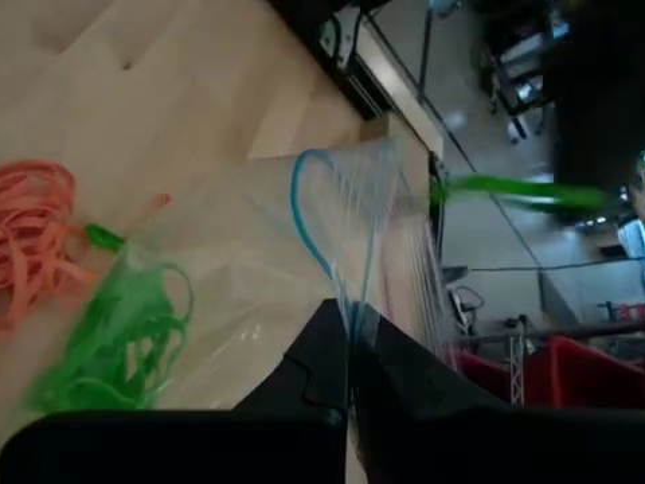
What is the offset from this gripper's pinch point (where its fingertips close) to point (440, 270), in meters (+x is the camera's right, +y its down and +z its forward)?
(0.175, 0.026, 0.569)

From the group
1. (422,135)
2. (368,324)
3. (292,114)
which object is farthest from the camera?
(422,135)

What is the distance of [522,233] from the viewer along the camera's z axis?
3863mm

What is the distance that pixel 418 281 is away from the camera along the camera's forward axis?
25.75 inches

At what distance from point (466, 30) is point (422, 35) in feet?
4.178

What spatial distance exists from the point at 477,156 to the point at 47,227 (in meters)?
3.600

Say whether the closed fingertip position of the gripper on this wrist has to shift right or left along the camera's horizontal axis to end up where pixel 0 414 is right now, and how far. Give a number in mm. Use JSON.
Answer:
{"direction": "left", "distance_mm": 187}

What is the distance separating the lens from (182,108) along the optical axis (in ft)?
1.274

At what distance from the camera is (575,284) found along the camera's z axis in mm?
4621

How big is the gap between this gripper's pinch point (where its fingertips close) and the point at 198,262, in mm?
241

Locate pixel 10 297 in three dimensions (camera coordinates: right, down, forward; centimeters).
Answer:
(-18.4, 3.3, 24.4)

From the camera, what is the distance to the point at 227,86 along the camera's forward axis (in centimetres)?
44.2

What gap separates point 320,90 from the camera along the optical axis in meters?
0.576

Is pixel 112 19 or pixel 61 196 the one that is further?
pixel 112 19

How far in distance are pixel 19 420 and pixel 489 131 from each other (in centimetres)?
418.0

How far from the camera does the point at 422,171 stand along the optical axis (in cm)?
63.7

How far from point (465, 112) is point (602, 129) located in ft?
12.104

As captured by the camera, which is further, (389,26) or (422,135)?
(389,26)

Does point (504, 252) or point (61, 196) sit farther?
point (504, 252)

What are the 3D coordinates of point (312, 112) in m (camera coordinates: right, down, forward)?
(-0.013, -0.164, 0.549)

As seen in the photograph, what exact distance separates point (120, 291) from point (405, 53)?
9.897 feet

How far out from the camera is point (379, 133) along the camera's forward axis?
599mm

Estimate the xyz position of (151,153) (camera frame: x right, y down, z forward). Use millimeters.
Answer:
(-142, -73, 352)

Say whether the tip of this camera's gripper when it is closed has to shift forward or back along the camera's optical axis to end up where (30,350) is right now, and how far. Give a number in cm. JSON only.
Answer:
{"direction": "forward", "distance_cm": 14.3}

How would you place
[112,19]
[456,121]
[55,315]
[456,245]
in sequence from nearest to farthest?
[55,315] → [112,19] → [456,245] → [456,121]

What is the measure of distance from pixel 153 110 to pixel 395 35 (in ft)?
9.449

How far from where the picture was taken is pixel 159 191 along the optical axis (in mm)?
349
